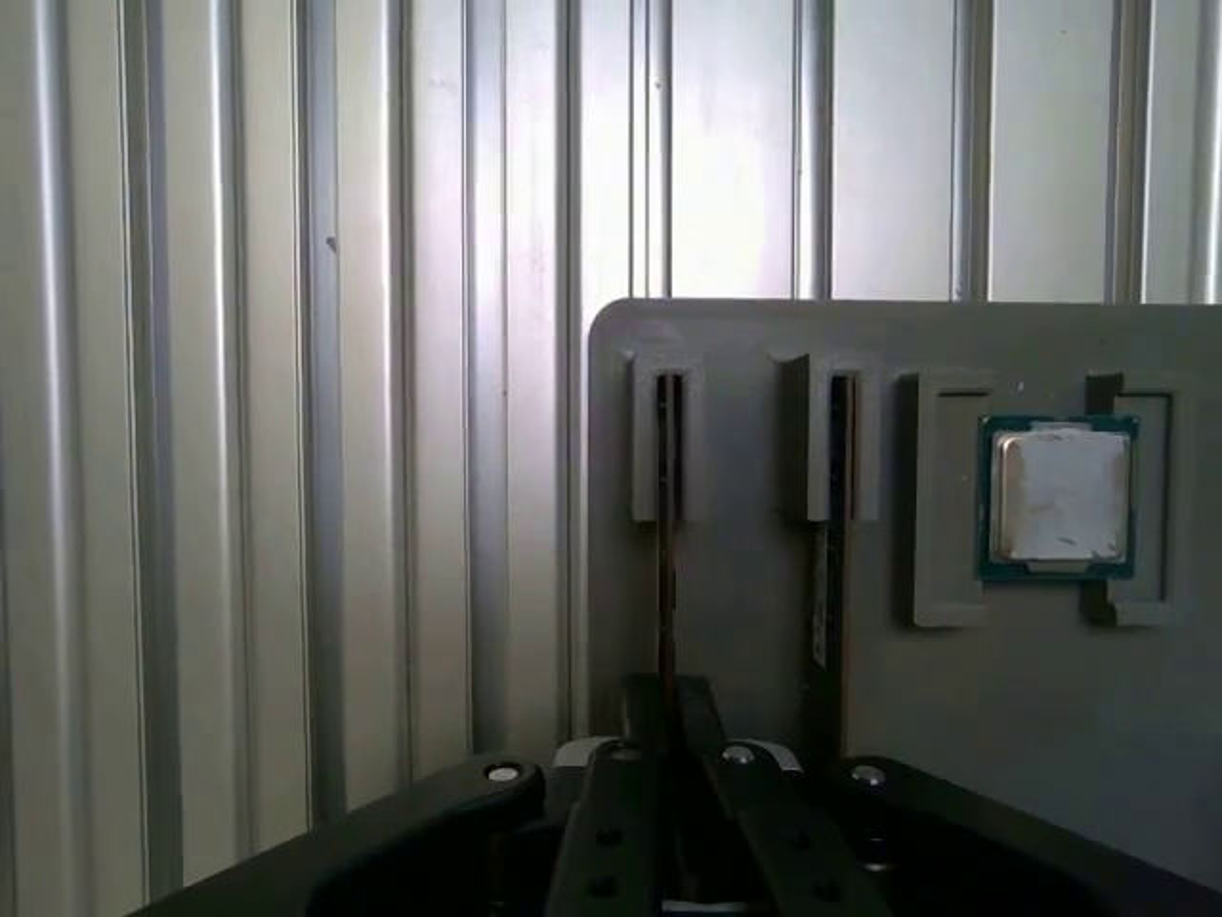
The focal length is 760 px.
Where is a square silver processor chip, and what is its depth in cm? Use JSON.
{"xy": [1062, 476], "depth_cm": 16.7}
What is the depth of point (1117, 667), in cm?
18.2
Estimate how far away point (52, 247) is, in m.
0.17
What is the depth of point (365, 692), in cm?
18.2
